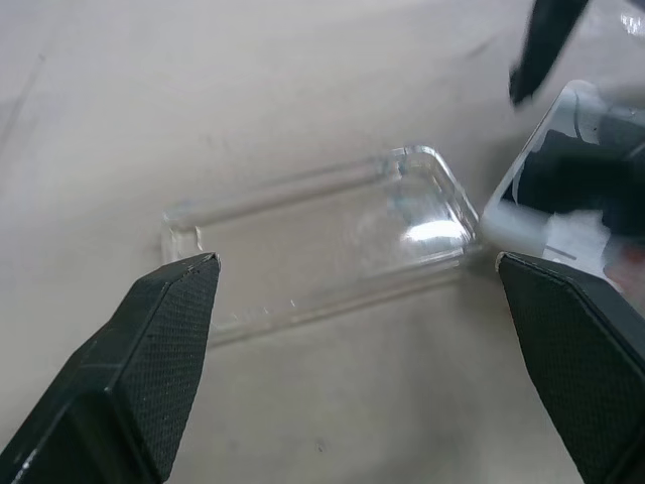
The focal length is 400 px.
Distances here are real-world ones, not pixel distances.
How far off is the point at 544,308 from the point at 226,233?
123 mm

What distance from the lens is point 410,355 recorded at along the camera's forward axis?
0.128 m

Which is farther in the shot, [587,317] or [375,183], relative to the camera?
[375,183]

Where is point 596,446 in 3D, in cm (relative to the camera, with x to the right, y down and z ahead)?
(4.4, 3.3, 6.4)

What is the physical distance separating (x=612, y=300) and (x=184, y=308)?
3.04 inches

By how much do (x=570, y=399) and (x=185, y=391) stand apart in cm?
7.1

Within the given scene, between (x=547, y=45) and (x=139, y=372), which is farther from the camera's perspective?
(x=547, y=45)

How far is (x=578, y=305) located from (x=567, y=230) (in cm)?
6.3

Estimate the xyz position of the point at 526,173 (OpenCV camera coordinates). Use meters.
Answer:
(0.069, -0.024, 0.133)

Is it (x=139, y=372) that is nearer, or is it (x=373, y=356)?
(x=139, y=372)

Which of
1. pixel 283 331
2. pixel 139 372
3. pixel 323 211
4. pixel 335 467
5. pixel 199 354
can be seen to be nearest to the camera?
pixel 139 372

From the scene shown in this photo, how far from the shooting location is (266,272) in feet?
0.501

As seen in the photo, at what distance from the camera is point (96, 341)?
61 millimetres

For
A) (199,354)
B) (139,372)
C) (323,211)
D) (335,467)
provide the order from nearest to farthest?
(139,372) → (199,354) → (335,467) → (323,211)

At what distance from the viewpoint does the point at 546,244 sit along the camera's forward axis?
0.119 m

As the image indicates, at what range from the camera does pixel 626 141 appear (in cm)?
13.4

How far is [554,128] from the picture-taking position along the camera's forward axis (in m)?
0.143

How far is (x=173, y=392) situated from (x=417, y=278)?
9.7cm

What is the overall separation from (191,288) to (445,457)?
0.081m

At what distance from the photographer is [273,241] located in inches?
6.36

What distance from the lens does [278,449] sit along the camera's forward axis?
11.3 centimetres

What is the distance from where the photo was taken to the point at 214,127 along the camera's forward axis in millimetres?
211

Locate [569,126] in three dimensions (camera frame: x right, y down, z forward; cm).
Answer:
(9.0, -4.3, 14.2)
